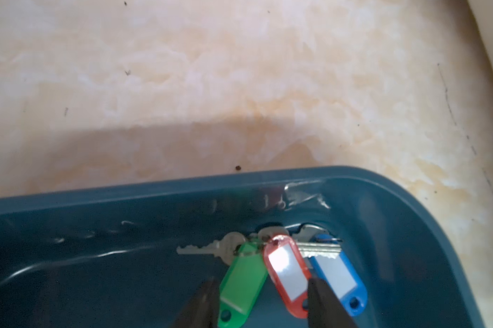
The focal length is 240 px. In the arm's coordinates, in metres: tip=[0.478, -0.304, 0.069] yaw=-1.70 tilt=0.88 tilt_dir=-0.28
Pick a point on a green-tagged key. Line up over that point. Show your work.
Green-tagged key: pixel (242, 282)
Spot straight below the gripper: (247, 283)
Error right in the image ≈ -0.003 m
Error up in the image ≈ 0.001 m
Image right, in the arm's axes = (cos(yaw), sin(yaw)) = (cos(-1.70), sin(-1.70)) = (-0.129, -0.992)
Image up, in the arm's axes = (-sin(yaw), cos(yaw)) = (0.992, -0.129)
Move = error right · image right + error up · image up = -0.003 · (-0.129, -0.992) + 0.001 · (0.992, -0.129) = (0.001, 0.003) m
Target = tip + move = (0.478, -0.304) + (0.001, 0.003) = (0.479, -0.301) m
Length of the move = √(0.001² + 0.003²) = 0.003 m
Already lined up (within 0.02 m)? 0.003 < 0.02, so yes
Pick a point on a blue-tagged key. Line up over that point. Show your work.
Blue-tagged key: pixel (336, 271)
Spot straight below the gripper: (247, 283)
Error right in the image ≈ 0.056 m
Error up in the image ≈ 0.005 m
Image right, in the arm's axes = (cos(yaw), sin(yaw)) = (cos(-1.70), sin(-1.70)) = (-0.129, -0.992)
Image up, in the arm's axes = (-sin(yaw), cos(yaw)) = (0.992, -0.129)
Move = error right · image right + error up · image up = 0.056 · (-0.129, -0.992) + 0.005 · (0.992, -0.129) = (-0.002, -0.056) m
Target = tip + move = (0.478, -0.304) + (-0.002, -0.056) = (0.476, -0.360) m
Length of the move = √((-0.002)² + (-0.056)²) = 0.056 m
Already lined up (within 0.02 m)? 0.056 ≥ 0.02, so no
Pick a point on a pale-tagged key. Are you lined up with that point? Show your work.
Pale-tagged key: pixel (223, 249)
Spot straight below the gripper: (247, 283)
Error right in the image ≈ -0.014 m
Error up in the image ≈ 0.018 m
Image right, in the arm's axes = (cos(yaw), sin(yaw)) = (cos(-1.70), sin(-1.70)) = (-0.129, -0.992)
Image up, in the arm's axes = (-sin(yaw), cos(yaw)) = (0.992, -0.129)
Move = error right · image right + error up · image up = -0.014 · (-0.129, -0.992) + 0.018 · (0.992, -0.129) = (0.020, 0.012) m
Target = tip + move = (0.478, -0.304) + (0.020, 0.012) = (0.498, -0.292) m
Length of the move = √(0.020² + 0.012²) = 0.023 m
Lined up (within 0.02 m)? 0.023 ≥ 0.02, so no
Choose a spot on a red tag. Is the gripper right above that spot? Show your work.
Red tag: pixel (284, 263)
Spot straight below the gripper: (247, 283)
Error right in the image ≈ 0.022 m
Error up in the image ≈ 0.010 m
Image right, in the arm's axes = (cos(yaw), sin(yaw)) = (cos(-1.70), sin(-1.70)) = (-0.129, -0.992)
Image up, in the arm's axes = (-sin(yaw), cos(yaw)) = (0.992, -0.129)
Move = error right · image right + error up · image up = 0.022 · (-0.129, -0.992) + 0.010 · (0.992, -0.129) = (0.007, -0.023) m
Target = tip + move = (0.478, -0.304) + (0.007, -0.023) = (0.485, -0.327) m
Length of the move = √(0.007² + (-0.023)²) = 0.024 m
Lined up (within 0.02 m)? 0.024 ≥ 0.02, so no
